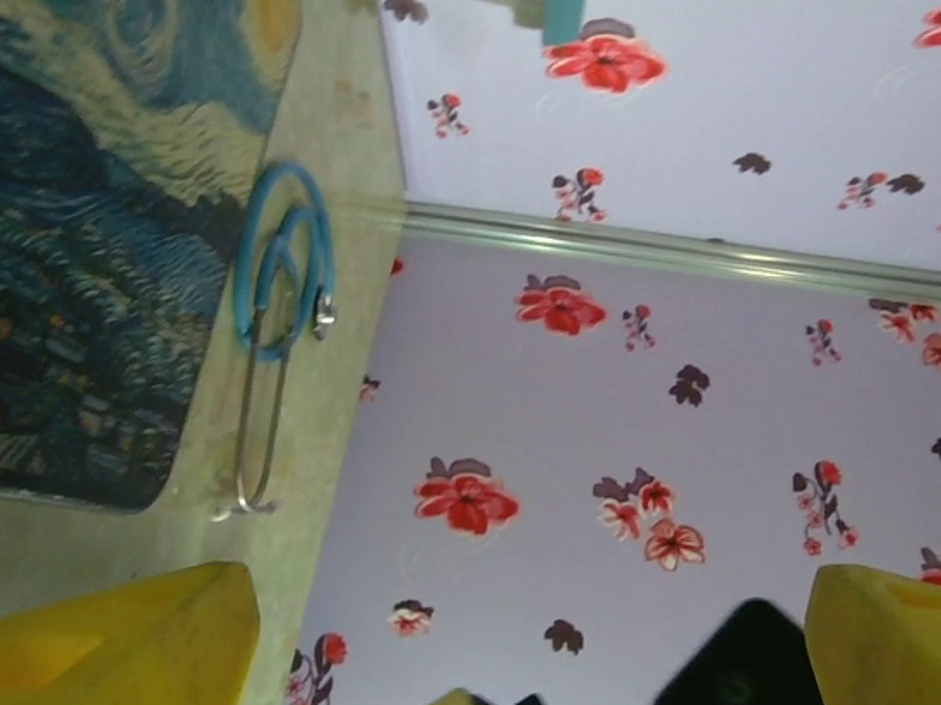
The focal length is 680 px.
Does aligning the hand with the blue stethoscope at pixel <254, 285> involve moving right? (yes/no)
No.
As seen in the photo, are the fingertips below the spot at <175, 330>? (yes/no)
Yes.
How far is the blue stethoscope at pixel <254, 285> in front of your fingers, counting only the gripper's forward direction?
Approx. 31.2 centimetres.
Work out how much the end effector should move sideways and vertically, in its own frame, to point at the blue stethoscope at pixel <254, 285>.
Left: 17.4 centimetres; down: 9.9 centimetres.
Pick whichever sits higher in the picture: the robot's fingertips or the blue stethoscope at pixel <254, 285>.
The blue stethoscope at pixel <254, 285>.
